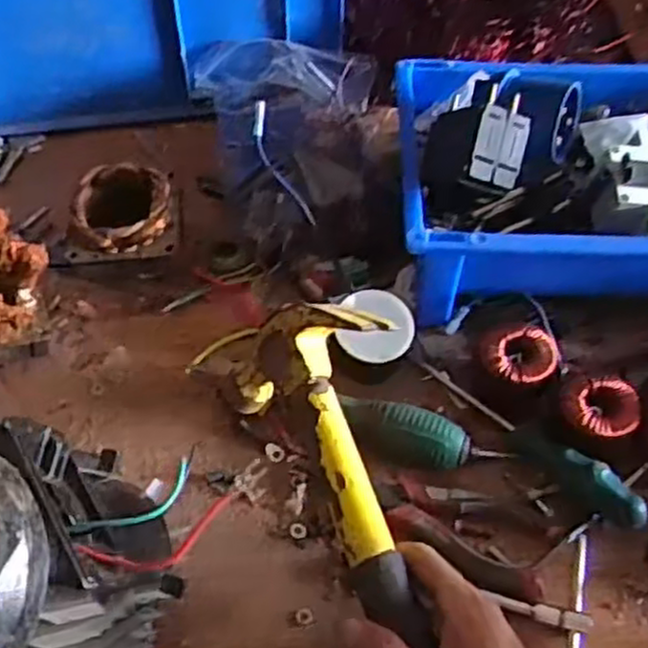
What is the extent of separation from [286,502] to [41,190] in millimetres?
383

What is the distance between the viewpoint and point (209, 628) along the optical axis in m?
0.417

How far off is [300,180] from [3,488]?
0.354m

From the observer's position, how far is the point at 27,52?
25.46 inches

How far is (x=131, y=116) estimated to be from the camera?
71.6 centimetres

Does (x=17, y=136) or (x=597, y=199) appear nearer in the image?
(x=597, y=199)

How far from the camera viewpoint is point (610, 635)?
41.0 centimetres

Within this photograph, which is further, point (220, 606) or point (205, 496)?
point (205, 496)

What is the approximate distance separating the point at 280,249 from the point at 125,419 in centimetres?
18.0

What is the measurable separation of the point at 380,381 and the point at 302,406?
0.115 metres

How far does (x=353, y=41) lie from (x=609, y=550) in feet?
1.619

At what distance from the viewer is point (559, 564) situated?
1.443 ft

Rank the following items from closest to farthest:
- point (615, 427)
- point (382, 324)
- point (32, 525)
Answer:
point (32, 525) < point (382, 324) < point (615, 427)

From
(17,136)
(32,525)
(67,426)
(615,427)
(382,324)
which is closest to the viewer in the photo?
(32,525)

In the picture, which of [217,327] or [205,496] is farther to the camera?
[217,327]

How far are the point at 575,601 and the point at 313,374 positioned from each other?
192 mm

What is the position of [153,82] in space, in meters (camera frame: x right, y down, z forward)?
(-0.154, -0.216, 0.694)

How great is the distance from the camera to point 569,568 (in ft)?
1.431

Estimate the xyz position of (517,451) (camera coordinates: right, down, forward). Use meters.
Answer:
(0.122, 0.081, 0.483)

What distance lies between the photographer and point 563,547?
444mm

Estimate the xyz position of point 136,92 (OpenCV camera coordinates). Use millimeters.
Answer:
(-171, -209, 699)

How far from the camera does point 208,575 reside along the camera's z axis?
1.420 feet

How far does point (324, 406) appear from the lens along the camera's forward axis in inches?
16.56
